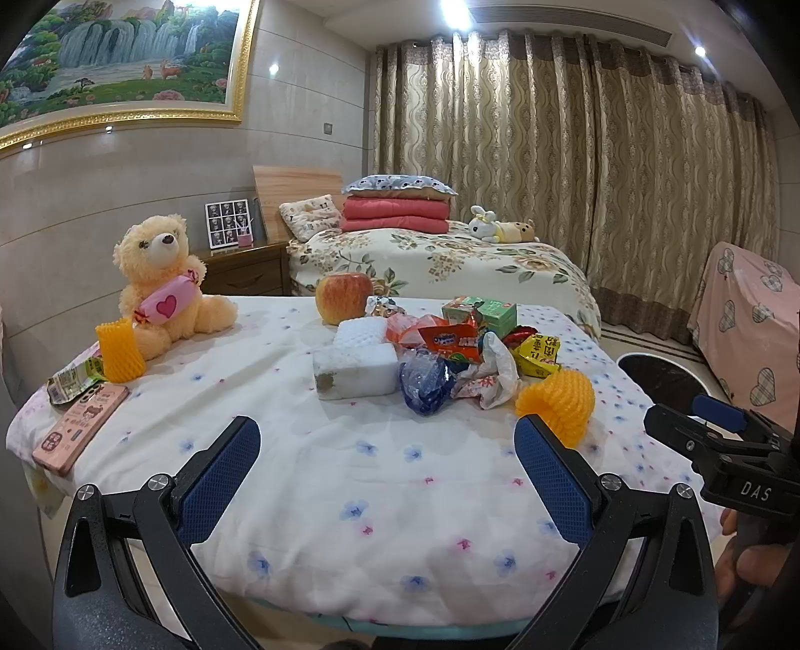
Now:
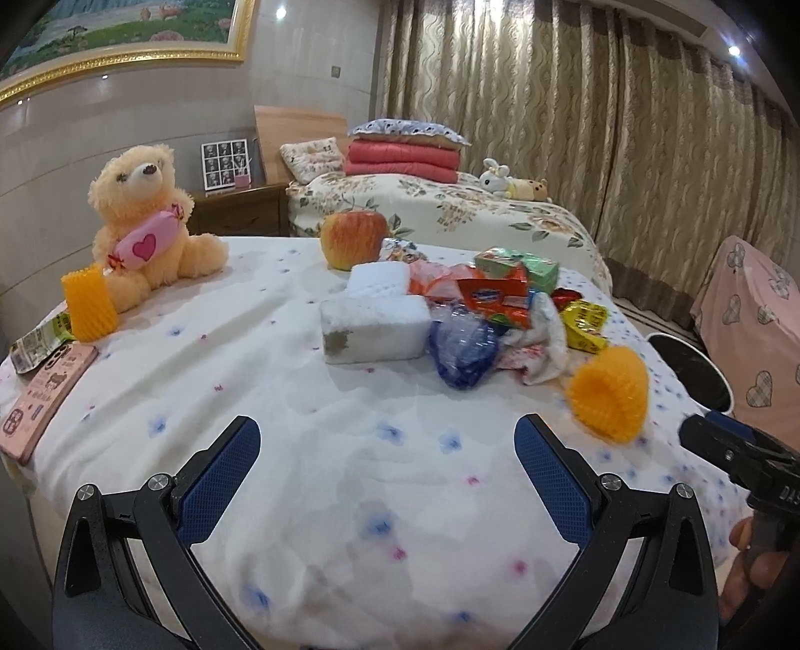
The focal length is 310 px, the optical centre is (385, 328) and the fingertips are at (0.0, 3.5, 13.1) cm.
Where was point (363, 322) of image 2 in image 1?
[344, 366]
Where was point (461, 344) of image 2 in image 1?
[422, 379]
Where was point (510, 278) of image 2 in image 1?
[465, 323]
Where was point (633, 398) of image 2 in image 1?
[570, 411]
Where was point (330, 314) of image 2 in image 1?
[320, 361]
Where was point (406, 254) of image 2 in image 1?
[386, 309]
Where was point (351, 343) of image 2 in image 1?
[336, 382]
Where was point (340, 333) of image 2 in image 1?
[327, 375]
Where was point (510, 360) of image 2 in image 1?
[467, 390]
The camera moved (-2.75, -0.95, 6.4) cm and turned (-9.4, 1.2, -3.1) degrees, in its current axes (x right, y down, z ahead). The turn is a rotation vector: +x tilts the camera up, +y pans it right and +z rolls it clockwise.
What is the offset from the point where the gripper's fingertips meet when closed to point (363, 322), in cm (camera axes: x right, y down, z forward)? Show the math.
Same point in image 1: (344, 366)
Lens distortion: small
With the camera's turn undone = (344, 366) rotated by (9.4, -1.2, 3.1) degrees = (337, 313)
Parallax in x = 337 - 363 = -26 px
Pixels from centre = 337 - 385 = -48 px
Depth = (focal length * move right - pixels from centre * move ahead) / parallax = (310 * (-2.75) - (-48) * 6.4) / (-26) = (-852.5 - (-307.2)) / (-26) = -545.3 / (-26) = 21.0 cm
Right of the camera = (x - centre x) * depth / focal length = (363 - 385) * 21.0 / 310 = -1.5 cm
Down from the camera = (y - centre y) * depth / focal length = (322 - 328) * 21.0 / 310 = -0.4 cm
Offset = (right, down, depth) - fingertips = (-1.5, -0.4, 21.0) - (0.0, 3.5, 13.1) = (-1.5, -3.9, 7.9) cm
Between the fingers? no
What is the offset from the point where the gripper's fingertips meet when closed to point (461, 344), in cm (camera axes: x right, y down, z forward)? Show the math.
Same point in image 1: (422, 379)
Lens distortion: small
With the camera's turn undone = (422, 379) rotated by (9.4, -1.2, 3.1) degrees = (414, 329)
Parallax in x = 414 - 461 = -47 px
Pixels from centre = 414 - 385 = 29 px
Depth = (focal length * move right - pixels from centre * move ahead) / parallax = (310 * (-2.75) - 29 * 6.4) / (-47) = (-852.5 - 185.6) / (-47) = -1038.1 / (-47) = 22.1 cm
Right of the camera = (x - centre x) * depth / focal length = (461 - 385) * 22.1 / 310 = 5.4 cm
Down from the camera = (y - centre y) * depth / focal length = (344 - 328) * 22.1 / 310 = 1.1 cm
Offset = (right, down, depth) - fingertips = (5.4, 1.1, 22.1) - (0.0, 3.5, 13.1) = (5.4, -2.4, 9.0) cm
Between the fingers? no
